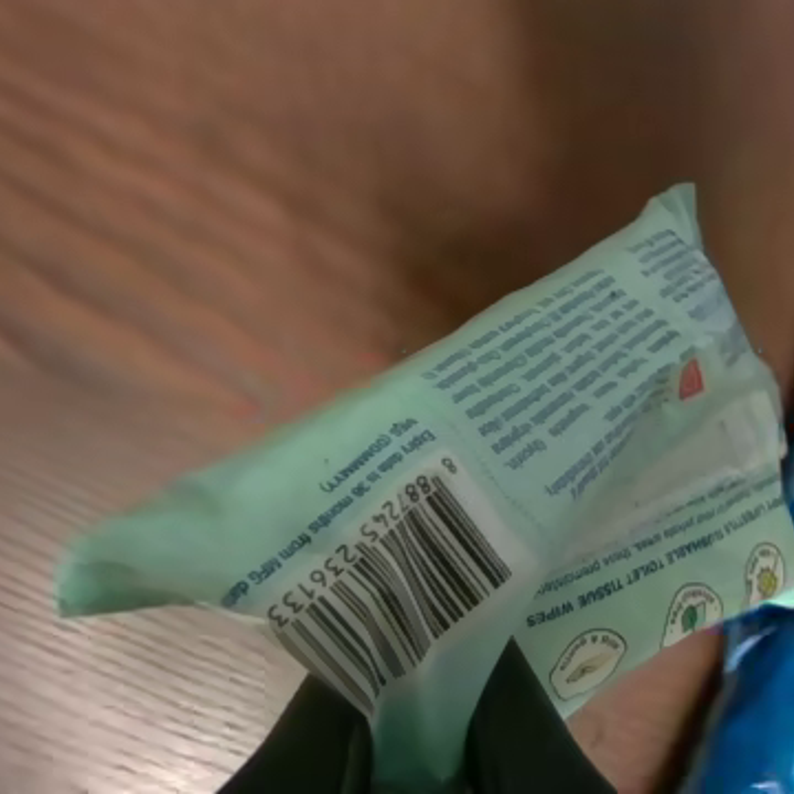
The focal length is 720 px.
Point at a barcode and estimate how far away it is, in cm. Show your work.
Pixel: (422, 574)
Edge pixels: (325, 678), (471, 518)
Size in the image = √((471 - 325)² + (678 - 518)²) = 217 px
Actual size ≈ 2.3 cm
Depth = focal length · actual size / size in the image = 720 · 2.3 / 217 = 7.6 cm
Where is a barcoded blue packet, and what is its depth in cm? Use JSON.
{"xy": [526, 495], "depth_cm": 7.6}
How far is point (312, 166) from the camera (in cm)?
20.0
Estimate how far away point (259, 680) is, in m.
0.200
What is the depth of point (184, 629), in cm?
19.7
